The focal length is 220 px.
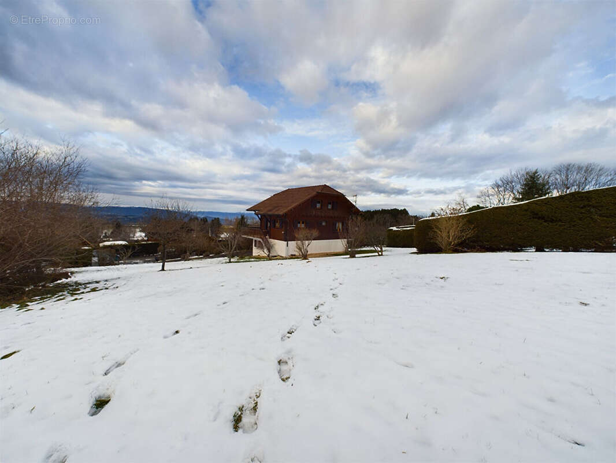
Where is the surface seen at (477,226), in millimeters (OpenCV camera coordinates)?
(9685, -280, 12344)

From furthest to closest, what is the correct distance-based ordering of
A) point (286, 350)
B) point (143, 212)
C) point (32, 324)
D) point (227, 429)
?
1. point (143, 212)
2. point (32, 324)
3. point (286, 350)
4. point (227, 429)

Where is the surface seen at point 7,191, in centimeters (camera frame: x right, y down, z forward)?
(-1041, -139, 749)

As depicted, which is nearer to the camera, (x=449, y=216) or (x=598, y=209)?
(x=598, y=209)

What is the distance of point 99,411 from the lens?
2.52 meters

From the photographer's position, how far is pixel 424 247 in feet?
46.9

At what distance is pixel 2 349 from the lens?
4.01m

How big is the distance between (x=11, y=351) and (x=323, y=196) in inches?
883

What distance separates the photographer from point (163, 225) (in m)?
15.7

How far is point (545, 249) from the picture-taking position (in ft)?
34.3

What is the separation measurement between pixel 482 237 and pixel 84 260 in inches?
1133

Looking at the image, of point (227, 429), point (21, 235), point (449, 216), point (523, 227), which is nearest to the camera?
point (227, 429)

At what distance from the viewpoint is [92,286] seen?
9.69 meters

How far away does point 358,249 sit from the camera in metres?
24.3

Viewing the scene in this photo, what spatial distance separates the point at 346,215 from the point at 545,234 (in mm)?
16893

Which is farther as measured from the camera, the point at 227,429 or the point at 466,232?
the point at 466,232

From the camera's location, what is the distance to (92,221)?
12.8 metres

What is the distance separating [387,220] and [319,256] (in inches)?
825

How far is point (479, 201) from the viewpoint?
36.5 metres

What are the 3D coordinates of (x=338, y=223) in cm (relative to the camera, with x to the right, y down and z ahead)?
(359, -97, 2512)

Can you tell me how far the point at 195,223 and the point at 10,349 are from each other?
25.4m

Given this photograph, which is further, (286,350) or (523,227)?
(523,227)

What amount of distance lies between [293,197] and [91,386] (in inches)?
903
